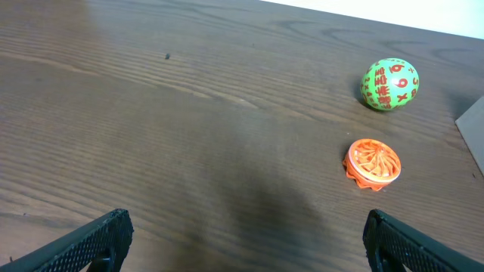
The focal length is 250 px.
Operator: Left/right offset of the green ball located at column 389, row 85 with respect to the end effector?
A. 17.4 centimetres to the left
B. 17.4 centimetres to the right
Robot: B. 17.4 centimetres to the right
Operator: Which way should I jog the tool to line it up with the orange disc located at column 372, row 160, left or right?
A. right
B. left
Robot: A. right
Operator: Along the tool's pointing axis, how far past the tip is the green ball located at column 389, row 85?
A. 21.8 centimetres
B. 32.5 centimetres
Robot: A. 21.8 centimetres
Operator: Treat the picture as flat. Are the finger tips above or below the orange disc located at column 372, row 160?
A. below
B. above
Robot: A. below
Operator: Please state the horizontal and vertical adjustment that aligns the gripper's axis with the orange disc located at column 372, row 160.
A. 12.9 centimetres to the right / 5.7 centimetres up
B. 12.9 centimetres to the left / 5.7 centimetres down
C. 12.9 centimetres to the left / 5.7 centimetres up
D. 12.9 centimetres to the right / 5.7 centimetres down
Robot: D. 12.9 centimetres to the right / 5.7 centimetres down
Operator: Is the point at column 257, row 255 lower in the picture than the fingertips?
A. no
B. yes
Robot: B. yes
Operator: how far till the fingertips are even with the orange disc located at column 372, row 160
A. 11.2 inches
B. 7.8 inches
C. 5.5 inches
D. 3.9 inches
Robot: C. 5.5 inches
